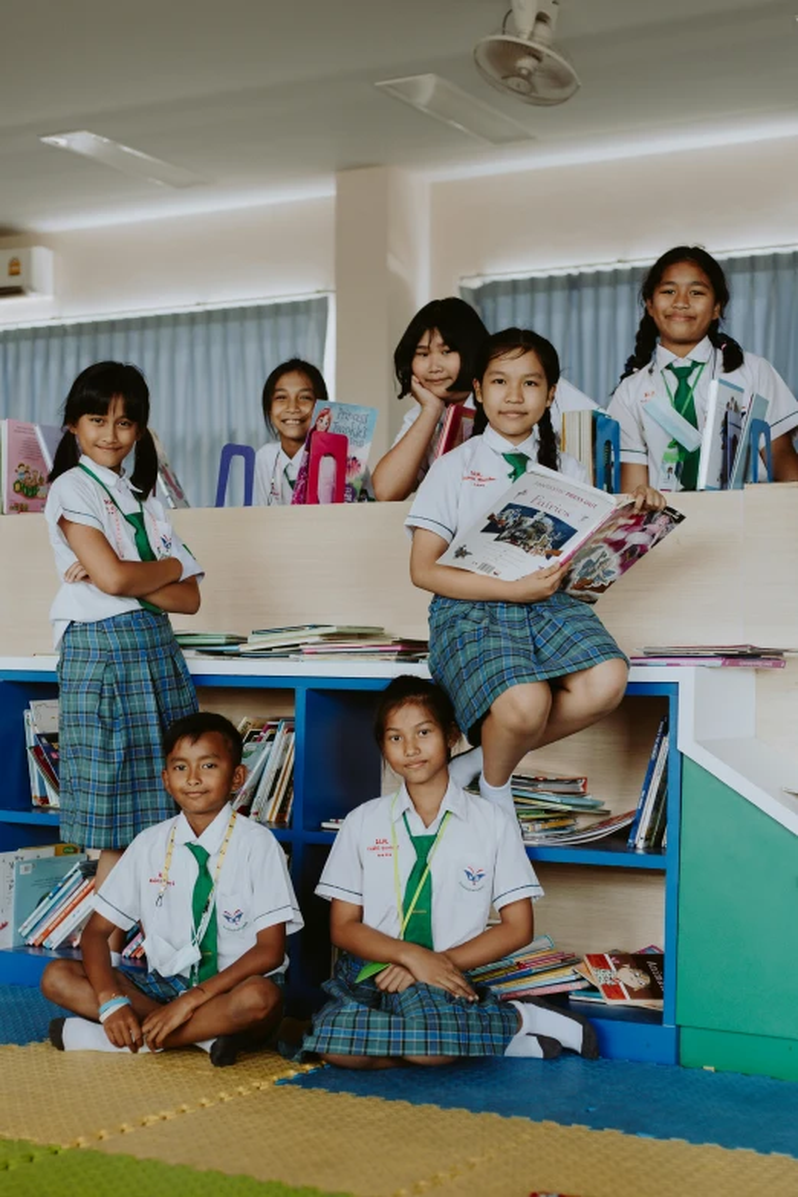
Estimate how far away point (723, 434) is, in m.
2.658
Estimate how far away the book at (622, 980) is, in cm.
247.3
